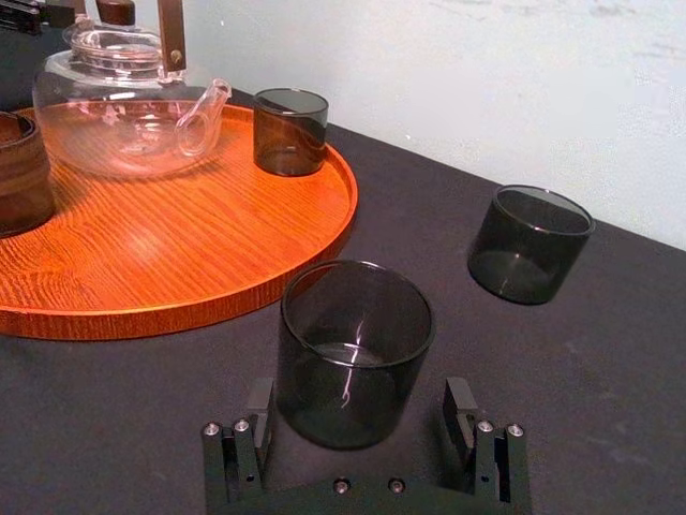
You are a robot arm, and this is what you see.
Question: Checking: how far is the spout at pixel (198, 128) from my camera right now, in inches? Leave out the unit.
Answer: 12.9

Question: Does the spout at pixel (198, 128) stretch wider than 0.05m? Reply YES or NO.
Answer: NO

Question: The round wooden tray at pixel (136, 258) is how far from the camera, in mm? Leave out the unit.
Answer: 266

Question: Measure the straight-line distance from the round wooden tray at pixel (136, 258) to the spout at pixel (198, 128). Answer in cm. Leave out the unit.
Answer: 12.1

